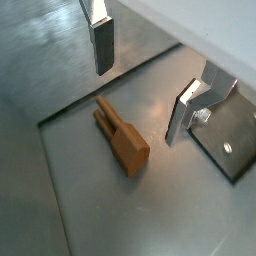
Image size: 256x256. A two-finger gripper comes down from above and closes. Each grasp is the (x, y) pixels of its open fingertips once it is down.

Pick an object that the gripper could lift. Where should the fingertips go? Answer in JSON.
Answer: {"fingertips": [[112, 167], [145, 136]]}

